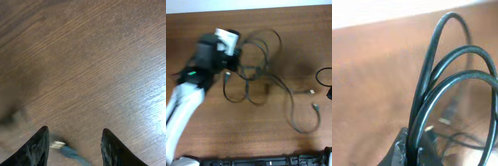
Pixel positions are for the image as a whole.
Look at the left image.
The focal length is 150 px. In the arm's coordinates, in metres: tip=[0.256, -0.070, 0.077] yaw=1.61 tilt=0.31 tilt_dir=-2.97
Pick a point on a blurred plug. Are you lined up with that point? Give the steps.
Blurred plug: pixel (63, 147)
Going straight down, the gripper lands at: (79, 102)
Error right in the picture ≈ -0.019 m
Error up in the picture ≈ -0.059 m
Picture right, in the arm's axes = (cos(yaw), sin(yaw)) = (cos(1.61), sin(1.61)) = (-0.039, 0.999)
Picture up, in the arm's axes = (-sin(yaw), cos(yaw)) = (-0.999, -0.039)
Move = error right * picture right + error up * picture up = -0.019 * (-0.039, 0.999) + (-0.059) * (-0.999, -0.039) = (0.060, -0.017) m
Goal = tip + move = (0.256, -0.070) + (0.060, -0.017) = (0.316, -0.087) m
Length of the move = sqrt(0.060^2 + (-0.017)^2) = 0.062 m
Lined up (within 0.02 m)? 0.062 >= 0.02, so no
